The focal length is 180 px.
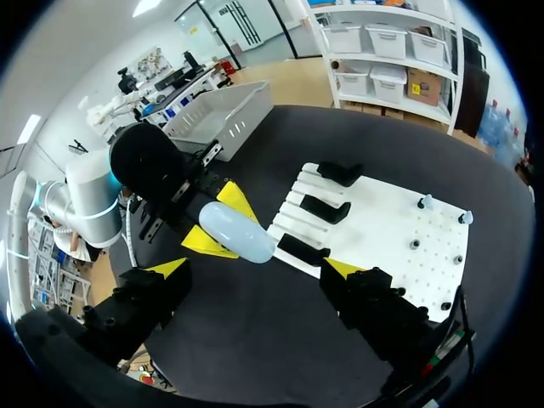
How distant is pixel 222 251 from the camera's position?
0.421ft

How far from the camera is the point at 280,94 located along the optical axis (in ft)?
6.744

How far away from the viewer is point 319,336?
0.519ft

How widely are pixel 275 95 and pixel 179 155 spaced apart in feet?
7.661

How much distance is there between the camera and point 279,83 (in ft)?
7.426

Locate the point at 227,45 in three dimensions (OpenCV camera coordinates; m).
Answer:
(-0.786, -3.535, 2.976)

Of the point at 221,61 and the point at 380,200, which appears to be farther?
the point at 221,61

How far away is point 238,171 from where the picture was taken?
362 millimetres

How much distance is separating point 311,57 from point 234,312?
3.819 metres

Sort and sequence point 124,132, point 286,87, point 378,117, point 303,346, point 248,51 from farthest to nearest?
point 248,51
point 286,87
point 378,117
point 303,346
point 124,132

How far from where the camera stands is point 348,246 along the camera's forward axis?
198 millimetres

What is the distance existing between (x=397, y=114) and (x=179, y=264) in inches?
69.78

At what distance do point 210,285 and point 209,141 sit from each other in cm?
26.3

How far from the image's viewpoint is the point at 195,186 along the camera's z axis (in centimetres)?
16.8

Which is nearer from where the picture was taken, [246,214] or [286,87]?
[246,214]

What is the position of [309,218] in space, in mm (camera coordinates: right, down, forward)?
(66, 27, 239)

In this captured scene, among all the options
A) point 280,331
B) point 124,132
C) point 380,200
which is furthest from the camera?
point 380,200

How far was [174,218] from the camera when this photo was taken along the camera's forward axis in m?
0.161

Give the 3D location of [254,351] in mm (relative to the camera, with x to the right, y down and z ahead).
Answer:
(-9, 203, 173)

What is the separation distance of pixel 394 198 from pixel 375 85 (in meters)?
1.408

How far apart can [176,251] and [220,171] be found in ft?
0.640

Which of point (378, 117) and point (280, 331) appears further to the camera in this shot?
point (378, 117)

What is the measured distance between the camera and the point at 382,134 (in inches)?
10.40
